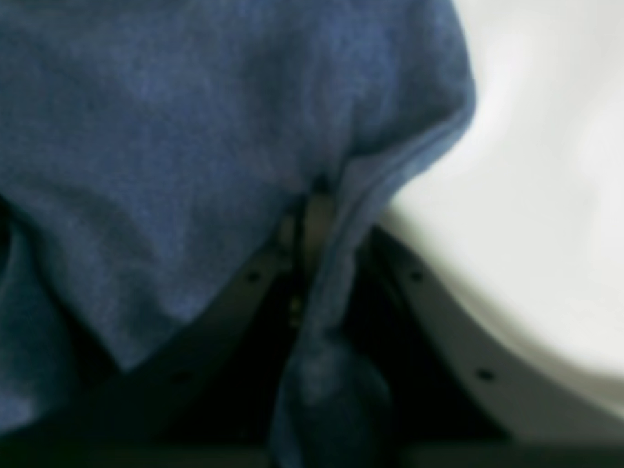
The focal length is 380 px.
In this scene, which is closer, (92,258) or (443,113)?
(443,113)

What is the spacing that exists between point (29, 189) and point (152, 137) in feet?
0.193

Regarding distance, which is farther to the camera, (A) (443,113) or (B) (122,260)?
(B) (122,260)

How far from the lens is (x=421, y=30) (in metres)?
0.098

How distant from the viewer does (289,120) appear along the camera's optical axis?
11.2 centimetres

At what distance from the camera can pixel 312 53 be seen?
10.5 centimetres

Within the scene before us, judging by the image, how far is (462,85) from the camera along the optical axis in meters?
0.099

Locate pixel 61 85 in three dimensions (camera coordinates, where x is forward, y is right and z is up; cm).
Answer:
(14.3, -9.0, 5.3)

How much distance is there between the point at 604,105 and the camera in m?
0.094

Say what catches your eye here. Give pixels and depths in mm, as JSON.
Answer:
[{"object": "T-shirt", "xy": [136, 164], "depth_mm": 135}]

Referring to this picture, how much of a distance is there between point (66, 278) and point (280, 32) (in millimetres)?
116

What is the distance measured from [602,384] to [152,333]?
0.471ft

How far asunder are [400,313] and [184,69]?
0.335 feet

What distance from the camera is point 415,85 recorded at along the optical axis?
0.099m

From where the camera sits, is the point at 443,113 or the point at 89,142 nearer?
the point at 443,113

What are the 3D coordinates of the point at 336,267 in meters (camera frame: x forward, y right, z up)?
(0.094, 0.006, -0.008)

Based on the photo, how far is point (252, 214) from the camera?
0.122 meters

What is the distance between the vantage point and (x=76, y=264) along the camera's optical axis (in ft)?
0.469
